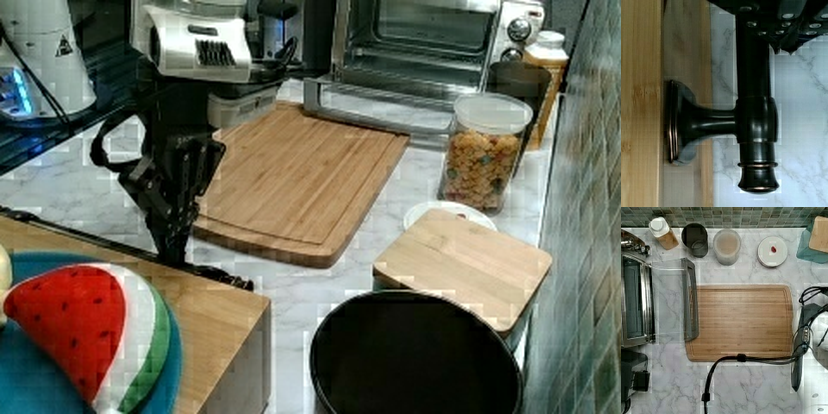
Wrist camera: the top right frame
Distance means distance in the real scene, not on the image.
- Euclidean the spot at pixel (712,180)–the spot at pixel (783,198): 0.060 m.
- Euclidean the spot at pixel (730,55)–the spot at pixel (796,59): 0.058 m.
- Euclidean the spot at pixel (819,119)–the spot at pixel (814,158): 0.032 m.
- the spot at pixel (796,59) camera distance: 0.229 m.
